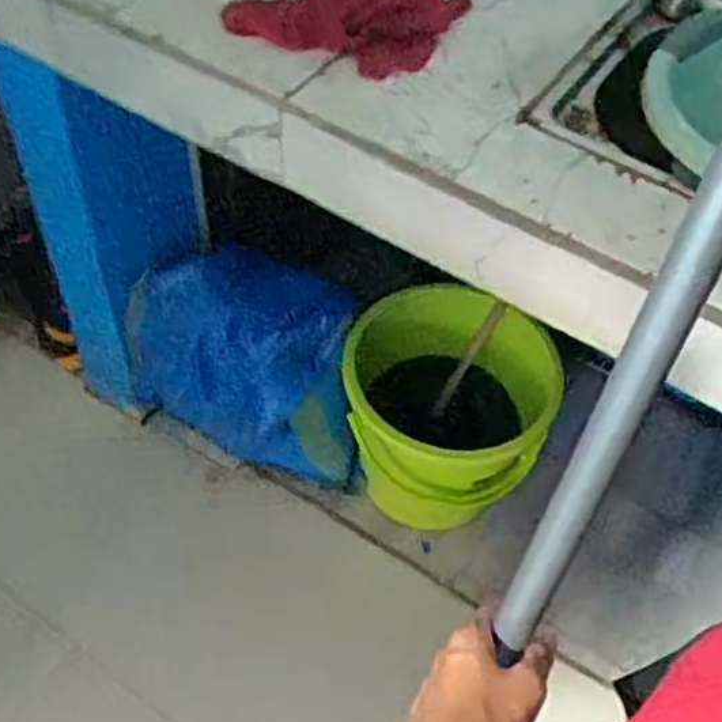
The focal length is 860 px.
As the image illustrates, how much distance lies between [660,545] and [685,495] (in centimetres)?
9.9

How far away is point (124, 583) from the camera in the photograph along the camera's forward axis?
1.870 metres

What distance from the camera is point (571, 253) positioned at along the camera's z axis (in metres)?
0.721

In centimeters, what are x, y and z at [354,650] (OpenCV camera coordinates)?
(-1.6, 67.6, 201.2)

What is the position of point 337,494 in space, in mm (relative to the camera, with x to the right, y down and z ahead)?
(-39, 223, 1441)

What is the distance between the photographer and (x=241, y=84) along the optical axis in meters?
0.827

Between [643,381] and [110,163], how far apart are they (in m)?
0.910

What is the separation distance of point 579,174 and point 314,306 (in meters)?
0.602

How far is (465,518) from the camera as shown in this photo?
4.707 feet

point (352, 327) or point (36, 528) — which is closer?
point (352, 327)

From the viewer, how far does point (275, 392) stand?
4.513 ft

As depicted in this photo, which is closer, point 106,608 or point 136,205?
point 136,205

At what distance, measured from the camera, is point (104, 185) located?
1.201m

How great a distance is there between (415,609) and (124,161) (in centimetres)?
131.8

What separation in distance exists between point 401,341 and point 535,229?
696 mm

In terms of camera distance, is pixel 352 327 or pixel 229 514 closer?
pixel 352 327

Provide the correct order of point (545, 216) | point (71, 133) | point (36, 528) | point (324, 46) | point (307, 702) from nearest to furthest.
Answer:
point (545, 216) → point (324, 46) → point (71, 133) → point (36, 528) → point (307, 702)

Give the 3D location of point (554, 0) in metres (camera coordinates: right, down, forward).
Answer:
(0.225, -0.419, 0.995)

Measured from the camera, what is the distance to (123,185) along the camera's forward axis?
3.889 ft

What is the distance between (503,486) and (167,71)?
78.2cm

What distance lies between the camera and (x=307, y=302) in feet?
4.228

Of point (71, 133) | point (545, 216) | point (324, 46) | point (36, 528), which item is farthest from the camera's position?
point (36, 528)

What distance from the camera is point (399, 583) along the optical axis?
2034mm
